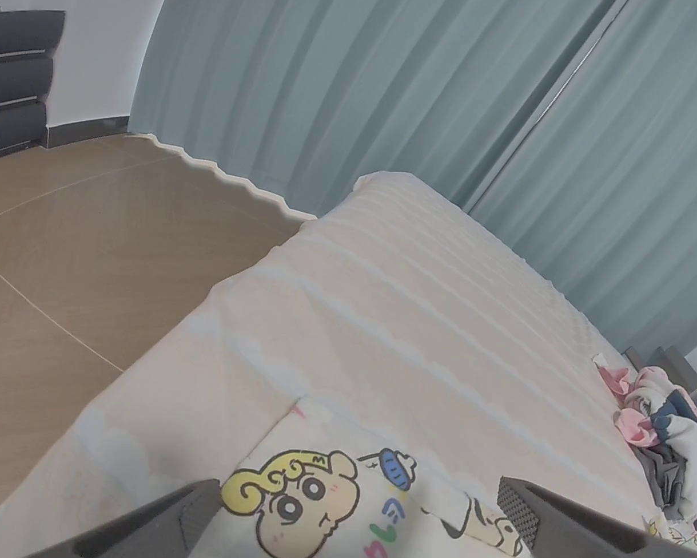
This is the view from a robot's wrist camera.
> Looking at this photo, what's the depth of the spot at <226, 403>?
Somewhere near 0.112 m.
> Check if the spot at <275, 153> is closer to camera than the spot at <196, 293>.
no
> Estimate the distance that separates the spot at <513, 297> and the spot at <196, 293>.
0.714 m or so.
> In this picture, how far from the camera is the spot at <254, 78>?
It's 1.148 m away.
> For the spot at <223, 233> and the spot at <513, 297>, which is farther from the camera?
The spot at <223, 233> is the farther one.
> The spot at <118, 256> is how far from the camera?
Roughly 0.679 m from the viewpoint.
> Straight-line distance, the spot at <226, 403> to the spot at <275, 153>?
Best guess: 1.360 m.
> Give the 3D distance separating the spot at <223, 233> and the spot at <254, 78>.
Close to 0.714 m.
